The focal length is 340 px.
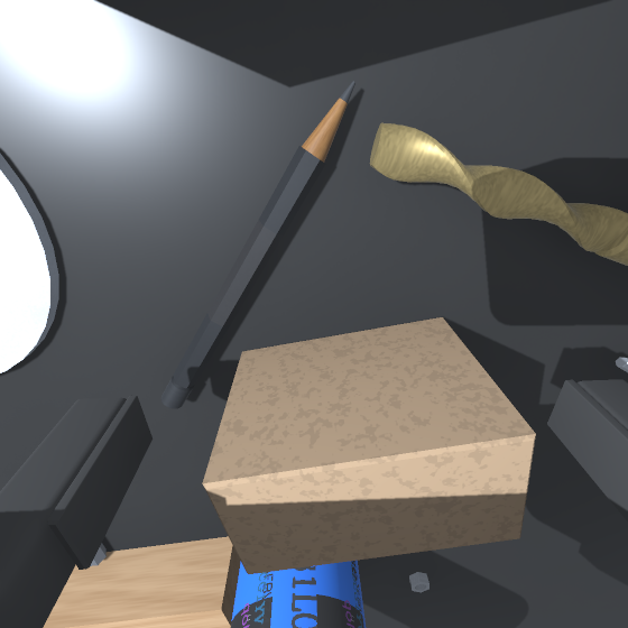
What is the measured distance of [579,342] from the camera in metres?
0.124

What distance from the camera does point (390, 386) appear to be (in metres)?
0.090

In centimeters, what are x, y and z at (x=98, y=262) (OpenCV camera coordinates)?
(-6.7, -1.6, 10.6)

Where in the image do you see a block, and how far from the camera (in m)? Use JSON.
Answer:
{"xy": [154, 589], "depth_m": 0.154}

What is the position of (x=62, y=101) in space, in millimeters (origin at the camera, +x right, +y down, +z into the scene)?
(-64, -54, 87)

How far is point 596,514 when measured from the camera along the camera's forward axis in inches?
6.67

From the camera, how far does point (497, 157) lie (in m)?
0.095

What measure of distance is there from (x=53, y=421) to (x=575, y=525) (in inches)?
9.79

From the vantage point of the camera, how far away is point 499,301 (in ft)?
0.378

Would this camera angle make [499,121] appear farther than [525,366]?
No

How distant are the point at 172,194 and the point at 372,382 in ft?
0.256

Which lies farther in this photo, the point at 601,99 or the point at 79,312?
the point at 79,312

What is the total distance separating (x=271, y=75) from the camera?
3.36 inches

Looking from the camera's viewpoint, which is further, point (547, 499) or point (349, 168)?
point (547, 499)

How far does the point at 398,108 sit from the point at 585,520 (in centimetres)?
21.3

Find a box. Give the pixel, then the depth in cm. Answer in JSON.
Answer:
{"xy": [367, 450], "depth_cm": 7.3}

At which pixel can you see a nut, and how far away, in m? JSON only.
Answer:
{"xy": [418, 582], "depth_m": 0.184}

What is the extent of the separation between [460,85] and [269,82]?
0.049 meters

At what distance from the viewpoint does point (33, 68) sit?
84 mm

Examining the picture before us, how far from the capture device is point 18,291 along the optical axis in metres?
0.105
